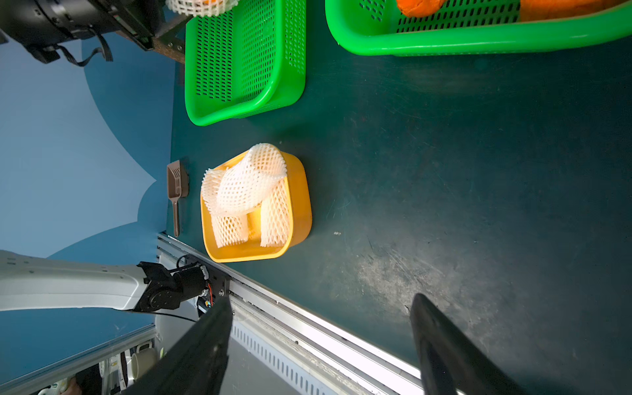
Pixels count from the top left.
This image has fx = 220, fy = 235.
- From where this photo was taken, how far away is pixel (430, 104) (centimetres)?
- 26.9 centimetres.
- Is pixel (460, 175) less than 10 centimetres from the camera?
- Nope.
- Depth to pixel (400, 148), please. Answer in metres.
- 0.289 metres.
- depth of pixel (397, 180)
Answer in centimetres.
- 29.0 centimetres.
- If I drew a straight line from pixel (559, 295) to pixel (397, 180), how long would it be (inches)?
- 7.0 inches.
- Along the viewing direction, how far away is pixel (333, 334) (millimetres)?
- 342 millimetres.
